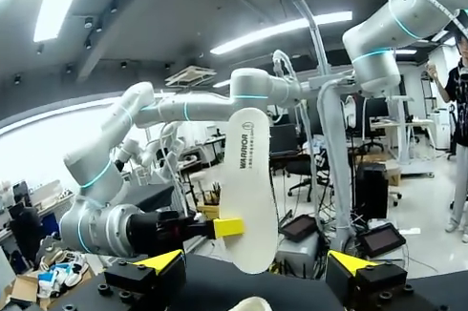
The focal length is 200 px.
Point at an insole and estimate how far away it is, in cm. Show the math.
Location: (247, 199)
Endpoints: (221, 193), (270, 189)
Apparent size = sqrt((270 - 221)^2 + (193 - 189)^2) = 49 px
Physical size: about 7.1 cm
Distance = focal length * physical size / apparent size = 200 * 7.1 / 49 = 29.0 cm
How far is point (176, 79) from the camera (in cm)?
434.3
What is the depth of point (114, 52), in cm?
273.2
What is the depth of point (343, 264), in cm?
8.4
